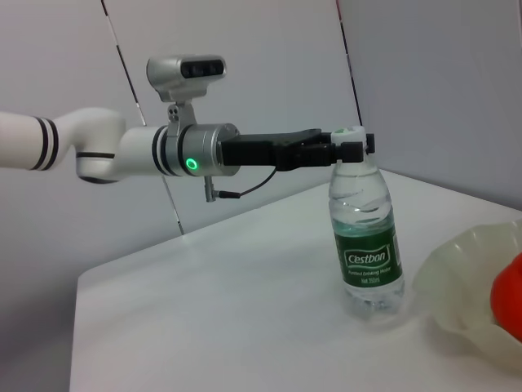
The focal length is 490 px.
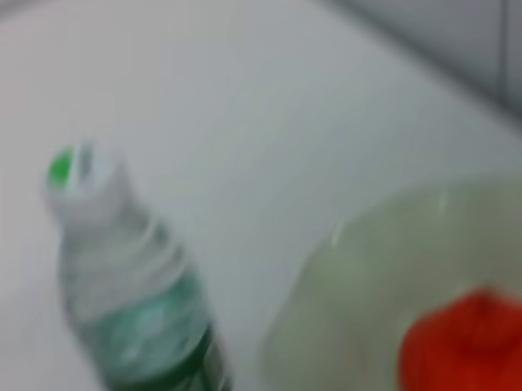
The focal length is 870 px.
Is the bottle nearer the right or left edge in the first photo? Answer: Right
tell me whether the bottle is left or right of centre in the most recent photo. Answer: Left
